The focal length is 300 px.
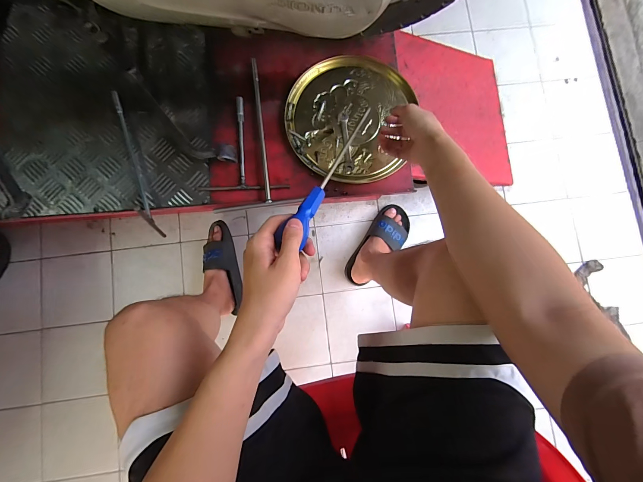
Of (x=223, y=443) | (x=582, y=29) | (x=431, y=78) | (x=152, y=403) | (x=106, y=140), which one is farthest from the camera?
(x=582, y=29)

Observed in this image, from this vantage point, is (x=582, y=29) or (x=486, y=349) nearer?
(x=486, y=349)

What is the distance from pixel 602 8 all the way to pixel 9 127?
1809mm

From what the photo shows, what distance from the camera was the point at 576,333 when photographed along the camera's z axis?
232 millimetres

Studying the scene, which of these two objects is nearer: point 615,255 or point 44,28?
point 44,28

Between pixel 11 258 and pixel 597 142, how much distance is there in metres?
1.834

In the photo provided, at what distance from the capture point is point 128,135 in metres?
0.569

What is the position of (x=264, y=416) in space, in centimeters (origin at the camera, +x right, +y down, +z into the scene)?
(-7.2, 22.2, 37.4)

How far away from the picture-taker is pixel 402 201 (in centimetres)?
90.1

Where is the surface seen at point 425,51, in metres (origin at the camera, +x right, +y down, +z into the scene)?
(0.298, -0.546, 0.850)

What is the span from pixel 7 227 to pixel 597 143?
5.926 feet

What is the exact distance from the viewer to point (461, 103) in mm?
876

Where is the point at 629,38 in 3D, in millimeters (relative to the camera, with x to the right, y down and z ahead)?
(1105, -726, 1060)

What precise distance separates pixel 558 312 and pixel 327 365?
2.233ft

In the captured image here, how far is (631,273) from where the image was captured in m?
0.937

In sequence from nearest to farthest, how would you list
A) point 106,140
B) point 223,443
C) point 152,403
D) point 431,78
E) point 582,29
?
point 223,443, point 152,403, point 106,140, point 431,78, point 582,29

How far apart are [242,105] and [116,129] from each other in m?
0.249

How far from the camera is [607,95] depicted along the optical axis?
1.014m

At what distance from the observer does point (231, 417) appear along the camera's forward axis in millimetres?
266

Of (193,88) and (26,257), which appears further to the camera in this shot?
(26,257)

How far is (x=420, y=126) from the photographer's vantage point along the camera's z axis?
0.415 m

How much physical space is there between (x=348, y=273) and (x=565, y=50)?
1.049 m

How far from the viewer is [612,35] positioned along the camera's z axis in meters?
1.052
